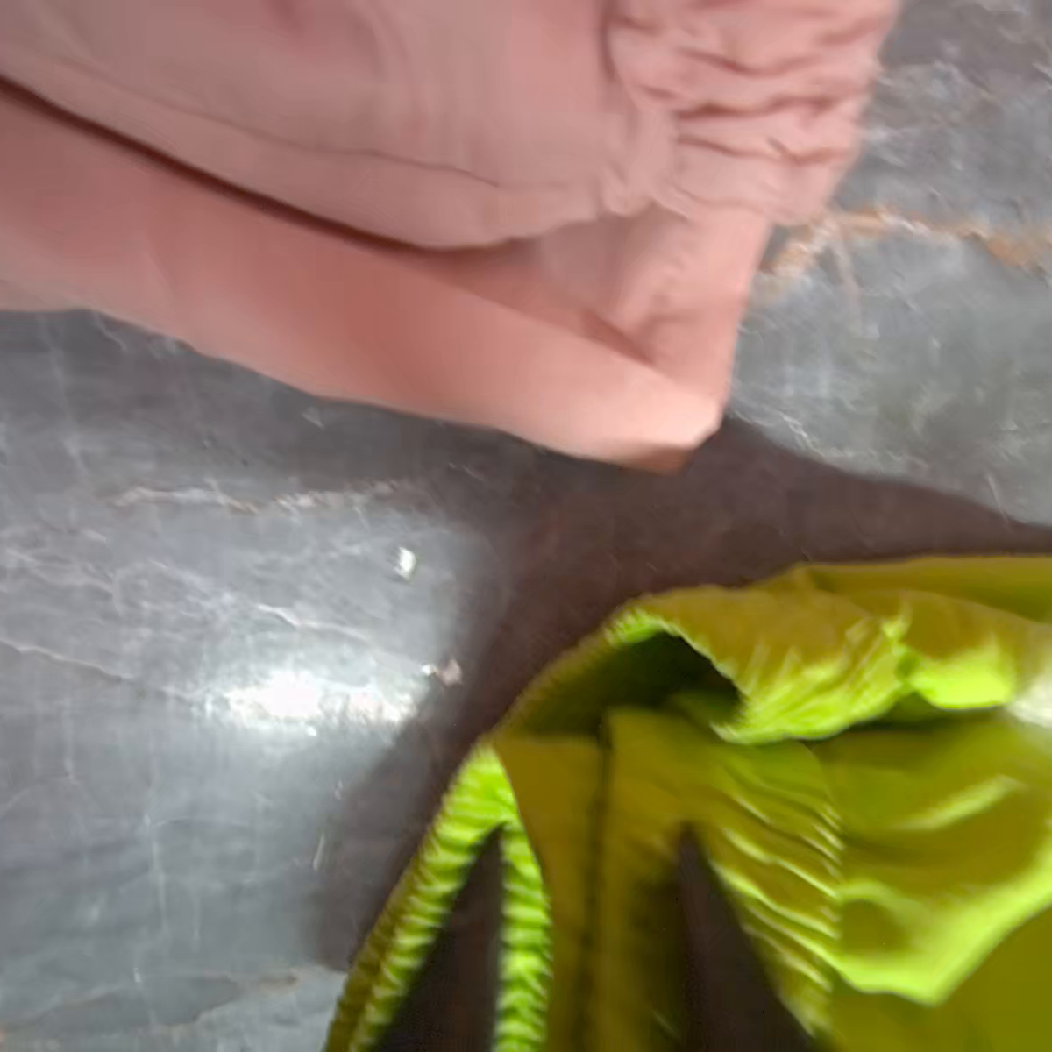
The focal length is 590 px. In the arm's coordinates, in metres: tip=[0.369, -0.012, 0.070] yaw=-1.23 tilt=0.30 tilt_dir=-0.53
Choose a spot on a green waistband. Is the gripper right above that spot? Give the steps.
Green waistband: pixel (757, 820)
Where the gripper would land: (528, 667)
Gap right in the image ≈ 0.023 m
Gap up in the image ≈ 0.012 m, ignoring height (the point only appears below the landing spot because of the viewpoint)
Image right, in the arm's axes = (cos(yaw), sin(yaw)) = (cos(-1.23), sin(-1.23)) = (0.334, -0.942)
Image up, in the arm's axes = (-sin(yaw), cos(yaw)) = (0.942, 0.334)
Move = gap right × image right + gap up × image up = 0.023 × (0.334, -0.942) + 0.012 × (0.942, 0.334) = (0.019, -0.018) m
Goal = tip + move = (0.369, -0.012) + (0.019, -0.018) = (0.388, -0.030) m
Distance to move = √(0.019² + (-0.018)²) = 0.026 m
Lined up (within 0.02 m)? 0.026 ≥ 0.02, so no
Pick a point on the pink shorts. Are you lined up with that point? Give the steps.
Pink shorts: pixel (393, 182)
Where the gripper would land: (528, 667)
Gap right in the image ≈ -0.021 m
Gap up in the image ≈ 0.096 m
Image right, in the arm's axes = (cos(yaw), sin(yaw)) = (cos(-1.23), sin(-1.23)) = (0.334, -0.942)
Image up, in the arm's axes = (-sin(yaw), cos(yaw)) = (0.942, 0.334)
Move = gap right × image right + gap up × image up = -0.021 × (0.334, -0.942) + 0.096 × (0.942, 0.334) = (0.083, 0.052) m
Goal = tip + move = (0.369, -0.012) + (0.083, 0.052) = (0.452, 0.040) m
Distance to move = √(0.083² + 0.052²) = 0.098 m
Lined up (within 0.02 m)? 0.098 ≥ 0.02, so no
